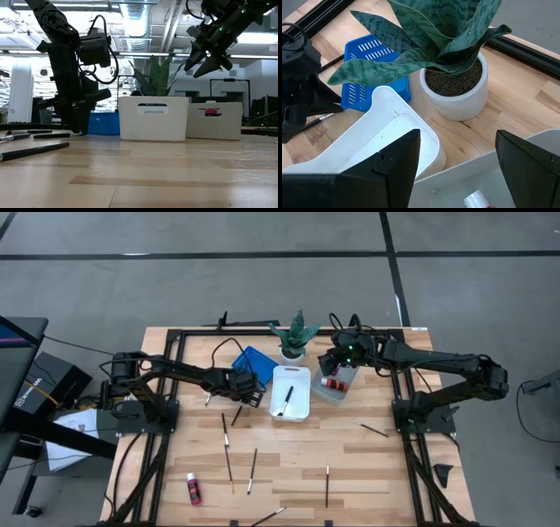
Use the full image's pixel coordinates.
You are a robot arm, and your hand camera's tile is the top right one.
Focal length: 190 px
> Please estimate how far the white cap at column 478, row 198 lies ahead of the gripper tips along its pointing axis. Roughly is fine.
Approx. 7 cm.
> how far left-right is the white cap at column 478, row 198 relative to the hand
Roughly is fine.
It's 3 cm to the right.
